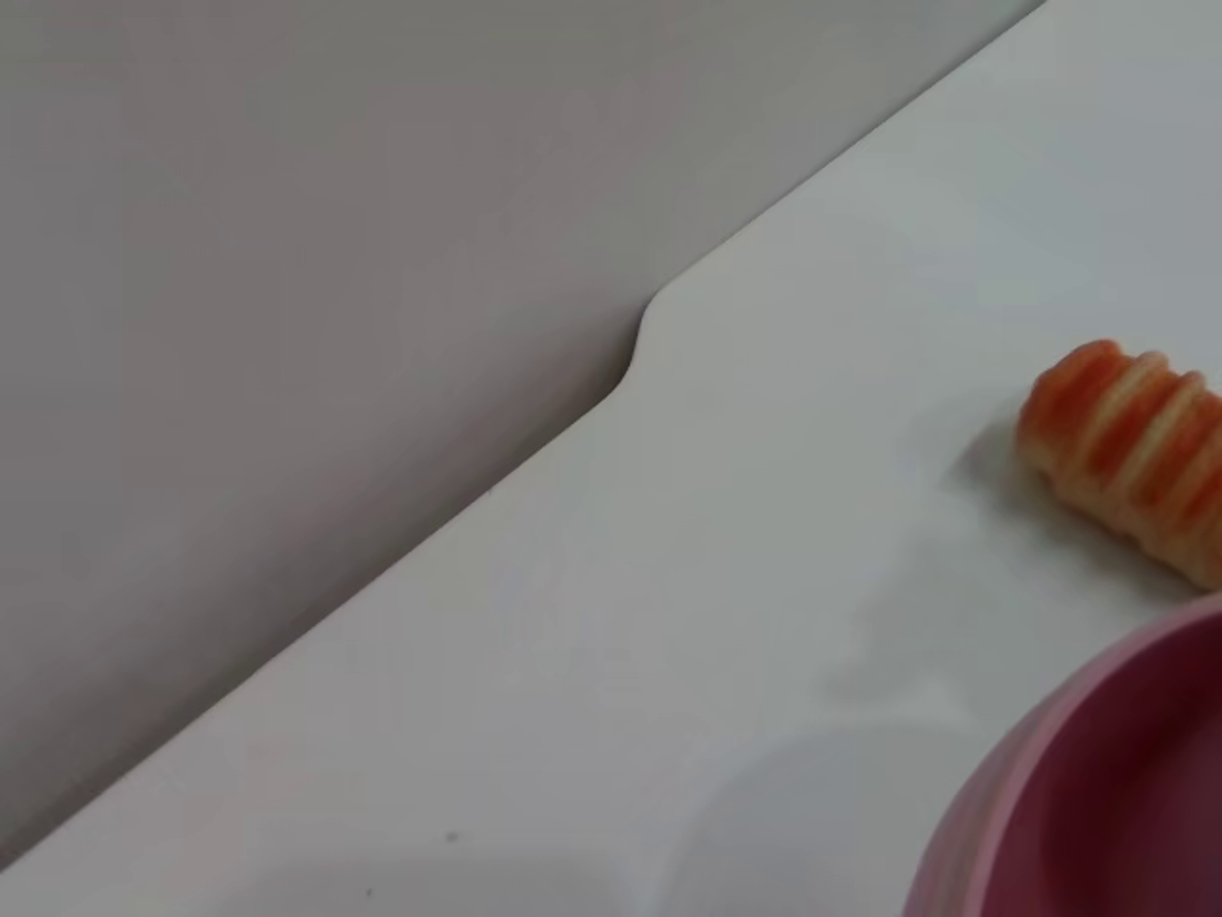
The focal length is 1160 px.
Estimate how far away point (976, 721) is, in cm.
32.2
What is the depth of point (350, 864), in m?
0.30
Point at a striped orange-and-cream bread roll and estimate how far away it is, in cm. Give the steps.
Pixel: (1137, 459)
Edges: (1104, 525), (1196, 373)
Size in the image = √((1196 − 1104)² + (525 − 373)²) = 178 px
Physical size ≈ 5.1 cm
Distance from the camera = focal length × physical size / size in the image = 1160 × 5.1 / 178 = 33.2 cm
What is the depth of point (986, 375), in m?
0.41
